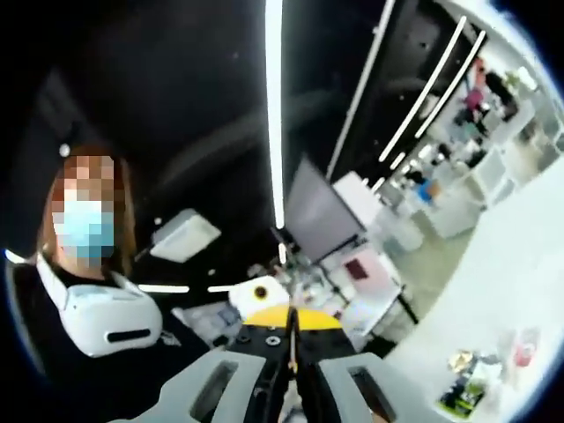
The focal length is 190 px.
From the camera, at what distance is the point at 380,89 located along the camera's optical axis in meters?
2.489

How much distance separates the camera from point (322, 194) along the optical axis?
2.237 feet

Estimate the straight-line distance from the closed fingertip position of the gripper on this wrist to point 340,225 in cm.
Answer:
57.2

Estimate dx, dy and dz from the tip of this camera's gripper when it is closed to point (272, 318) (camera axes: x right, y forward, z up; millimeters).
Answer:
(-23, -34, 1)

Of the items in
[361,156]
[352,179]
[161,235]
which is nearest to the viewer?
[161,235]

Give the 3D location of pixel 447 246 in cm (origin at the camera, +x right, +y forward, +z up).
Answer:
(241.0, 218.2, -40.2)

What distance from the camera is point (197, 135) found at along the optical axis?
68.27 inches

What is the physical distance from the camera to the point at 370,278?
0.795m

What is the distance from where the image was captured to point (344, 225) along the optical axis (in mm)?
654

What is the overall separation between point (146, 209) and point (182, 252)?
924 millimetres

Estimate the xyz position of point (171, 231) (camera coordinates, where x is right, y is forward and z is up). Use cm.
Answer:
(-163.3, 212.3, -14.3)

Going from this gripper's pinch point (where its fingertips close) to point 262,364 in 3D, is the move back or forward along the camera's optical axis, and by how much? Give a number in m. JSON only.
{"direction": "back", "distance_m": 0.074}

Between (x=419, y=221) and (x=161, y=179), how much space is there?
432.5cm

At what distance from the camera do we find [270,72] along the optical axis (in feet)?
3.968

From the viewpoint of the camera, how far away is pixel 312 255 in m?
1.061

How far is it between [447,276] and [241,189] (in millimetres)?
3236

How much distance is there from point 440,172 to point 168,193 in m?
4.528

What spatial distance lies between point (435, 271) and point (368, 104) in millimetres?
2987

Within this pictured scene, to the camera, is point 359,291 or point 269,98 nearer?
point 359,291

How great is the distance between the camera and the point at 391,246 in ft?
12.464

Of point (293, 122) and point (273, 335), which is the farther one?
point (293, 122)

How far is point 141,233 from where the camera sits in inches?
81.79

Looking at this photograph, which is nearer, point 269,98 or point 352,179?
point 269,98

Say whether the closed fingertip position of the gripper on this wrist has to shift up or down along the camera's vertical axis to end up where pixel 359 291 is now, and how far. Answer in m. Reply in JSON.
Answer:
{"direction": "down", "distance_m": 0.327}

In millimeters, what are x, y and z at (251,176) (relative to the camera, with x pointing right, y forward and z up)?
(-660, 2856, 696)

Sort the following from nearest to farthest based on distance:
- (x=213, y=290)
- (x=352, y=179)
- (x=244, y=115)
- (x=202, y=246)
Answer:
(x=244, y=115) < (x=202, y=246) < (x=352, y=179) < (x=213, y=290)

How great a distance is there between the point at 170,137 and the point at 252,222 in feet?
8.618
